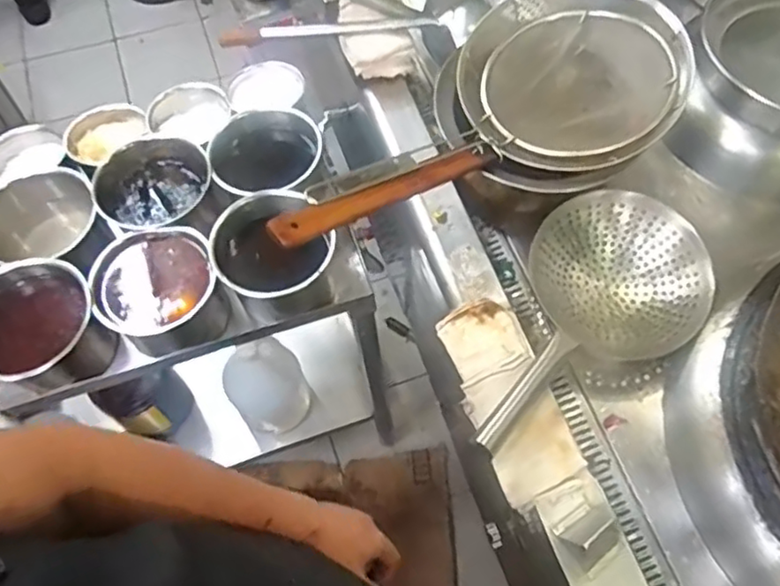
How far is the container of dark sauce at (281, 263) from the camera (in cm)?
85.2
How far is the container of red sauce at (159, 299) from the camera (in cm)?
85.9
